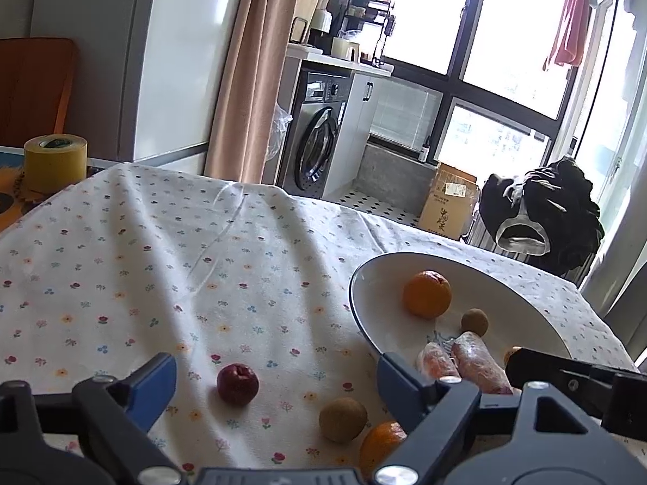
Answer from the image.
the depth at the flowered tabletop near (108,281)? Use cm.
29.2 centimetres
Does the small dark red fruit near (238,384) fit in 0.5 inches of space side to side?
nope
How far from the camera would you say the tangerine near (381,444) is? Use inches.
7.4 inches
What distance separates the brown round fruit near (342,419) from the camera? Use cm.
20.7 centimetres
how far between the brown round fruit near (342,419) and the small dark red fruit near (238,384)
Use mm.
61 millimetres
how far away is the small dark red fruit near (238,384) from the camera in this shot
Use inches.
8.6 inches
